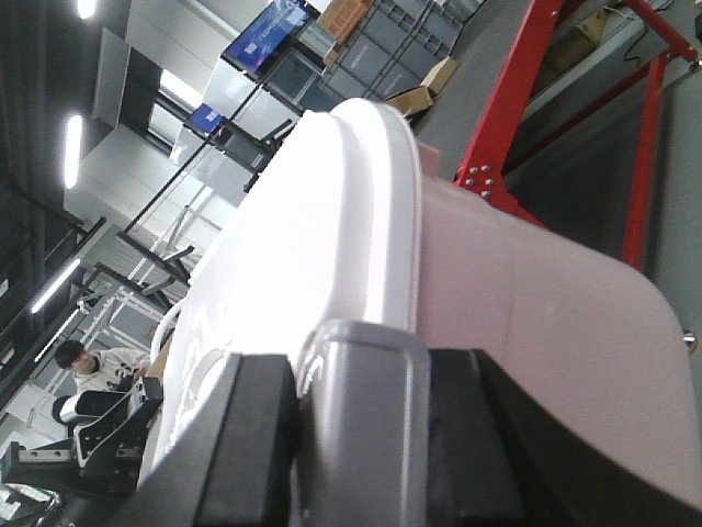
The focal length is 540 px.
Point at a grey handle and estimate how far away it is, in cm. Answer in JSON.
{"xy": [368, 427], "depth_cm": 8.9}
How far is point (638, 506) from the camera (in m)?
0.06
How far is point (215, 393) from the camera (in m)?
0.09
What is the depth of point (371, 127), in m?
0.17
